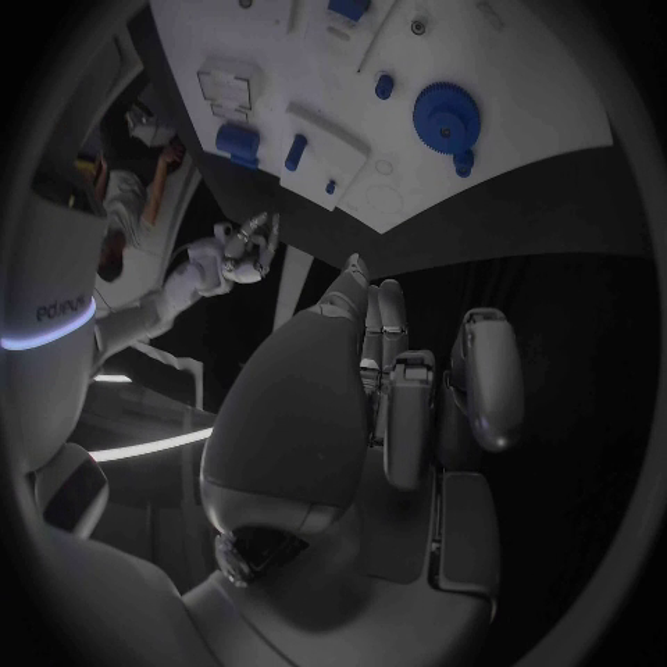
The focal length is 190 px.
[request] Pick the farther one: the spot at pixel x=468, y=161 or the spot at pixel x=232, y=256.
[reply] the spot at pixel x=232, y=256
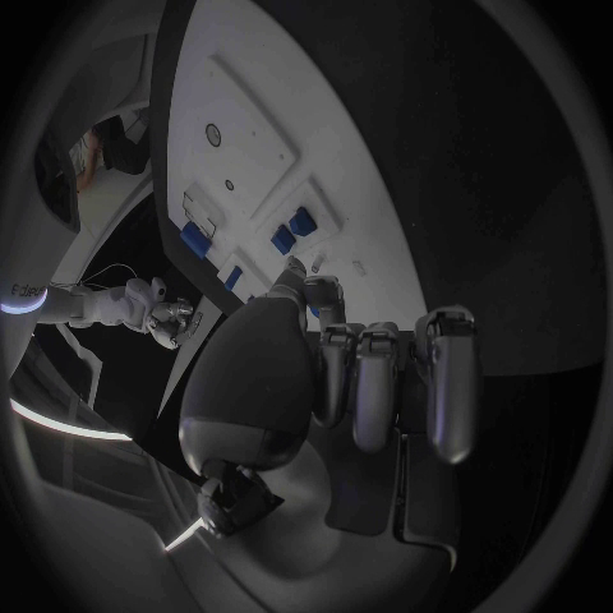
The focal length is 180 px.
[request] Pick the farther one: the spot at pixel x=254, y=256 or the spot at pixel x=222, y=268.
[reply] the spot at pixel x=222, y=268
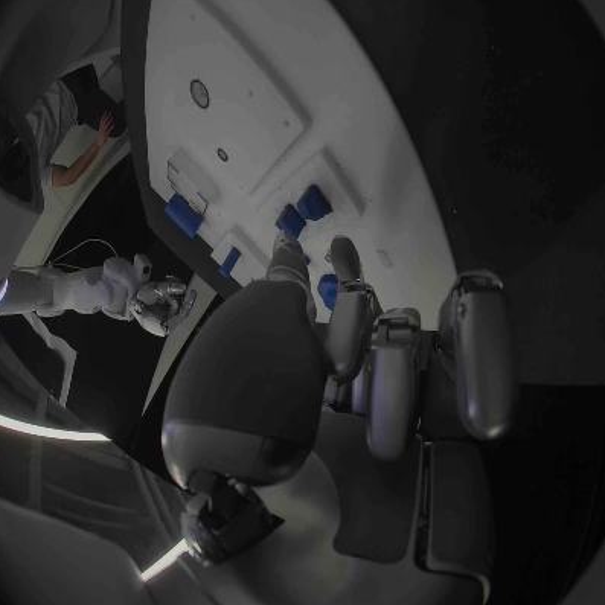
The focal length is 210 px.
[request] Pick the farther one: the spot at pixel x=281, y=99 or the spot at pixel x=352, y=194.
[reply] the spot at pixel x=352, y=194
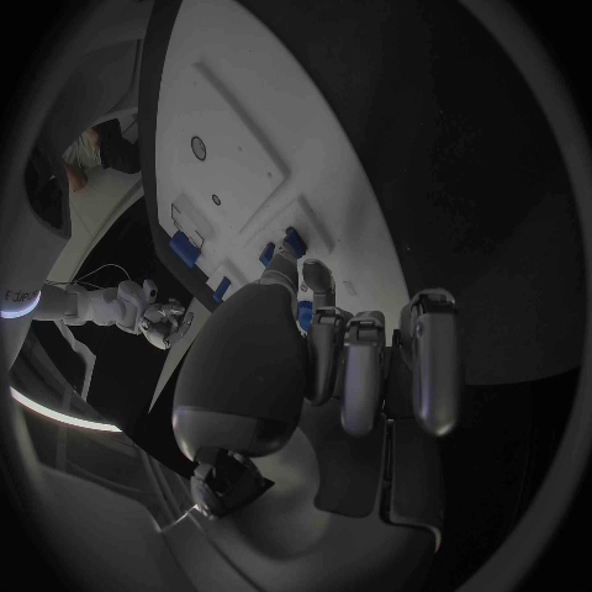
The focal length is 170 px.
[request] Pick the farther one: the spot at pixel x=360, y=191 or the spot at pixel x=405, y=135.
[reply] the spot at pixel x=360, y=191
